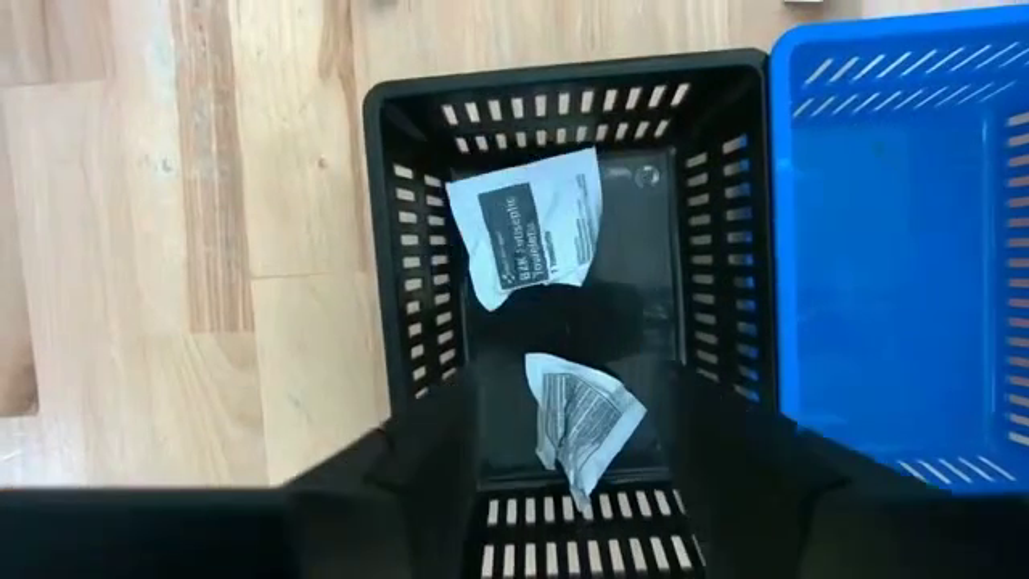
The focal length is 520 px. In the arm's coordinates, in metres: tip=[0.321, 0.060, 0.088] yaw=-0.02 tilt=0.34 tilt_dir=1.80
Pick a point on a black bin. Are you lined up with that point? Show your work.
Black bin: at (422, 256)
Spot straight below the gripper: (563, 336)
Error right in the image ≈ -0.046 m
Error up in the image ≈ 0.028 m
Image right, in the arm's axes = (cos(yaw), sin(yaw)) = (cos(-0.02), sin(-0.02)) = (1.000, -0.020)
Image up, in the arm's axes = (-sin(yaw), cos(yaw)) = (0.020, 1.000)
Move = error right × image right + error up × image up = -0.046 × (1.000, -0.020) + 0.028 × (0.020, 1.000) = (-0.045, 0.029) m
Goal = tip + move = (0.321, 0.060) + (-0.045, 0.029) = (0.276, 0.089) m
Length of the move = √((-0.045)² + 0.029²) = 0.054 m
Lined up (within 0.02 m)? 0.054 ≥ 0.02, so no
